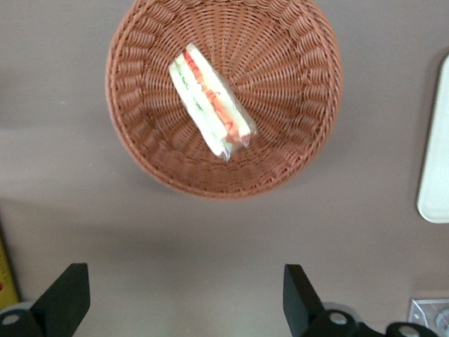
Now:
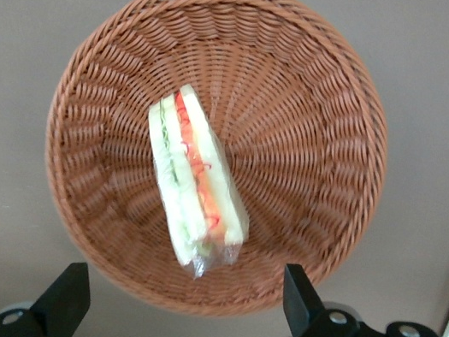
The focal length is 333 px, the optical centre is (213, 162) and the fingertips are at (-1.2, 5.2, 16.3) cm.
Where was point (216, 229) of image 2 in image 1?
[232, 129]
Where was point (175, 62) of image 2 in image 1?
[177, 30]
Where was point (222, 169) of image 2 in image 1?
[227, 92]
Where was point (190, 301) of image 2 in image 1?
[232, 191]
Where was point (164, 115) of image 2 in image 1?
[180, 69]
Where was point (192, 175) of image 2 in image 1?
[209, 102]
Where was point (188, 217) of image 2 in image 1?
[213, 127]
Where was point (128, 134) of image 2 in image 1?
[159, 90]
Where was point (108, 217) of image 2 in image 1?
[161, 151]
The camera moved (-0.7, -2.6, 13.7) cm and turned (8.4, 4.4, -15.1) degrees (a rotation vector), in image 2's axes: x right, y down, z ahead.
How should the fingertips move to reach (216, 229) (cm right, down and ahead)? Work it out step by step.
In image 1: (232, 129)
Lens distortion: small
Corrected for the turn = (232, 129) rotated by (-8.4, -4.4, 15.1) degrees = (208, 180)
Disparity in y = 180 - 229 = -49 px
Pixels from centre = 180 - 162 = 18 px
Depth = (focal length * move down - pixels from centre * move ahead) / disparity = (333 * (-2.6) - 18 * 13.7) / (-49) = (-865.8 - 246.6) / (-49) = -1112.4 / (-49) = 22.7 cm
Right of the camera = (x - centre x) * depth / focal length = (216 - 213) * 22.7 / 333 = 0.2 cm
Down from the camera = (y - centre y) * depth / focal length = (229 - 162) * 22.7 / 333 = 4.6 cm
Offset = (right, down, depth) - fingertips = (0.2, 4.6, 22.7) - (-1.2, 5.2, 16.3) = (1.4, -0.6, 6.4) cm
Is that point where the fingertips would close? no
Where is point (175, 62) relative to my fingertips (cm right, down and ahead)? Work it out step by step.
In image 1: (177, 30)
Lens distortion: small, but the shift is too small to rely on once the turn is undone
Depth by eye ≈ 31.6 cm
Right of the camera = (x - centre x) * depth / focal length = (175 - 213) * 31.6 / 333 = -3.6 cm
Down from the camera = (y - centre y) * depth / focal length = (62 - 162) * 31.6 / 333 = -9.5 cm
Offset = (right, down, depth) - fingertips = (-3.6, -9.5, 31.6) - (-1.2, 5.2, 16.3) = (-2.4, -14.7, 15.3) cm
Is that point where the fingertips would close? no
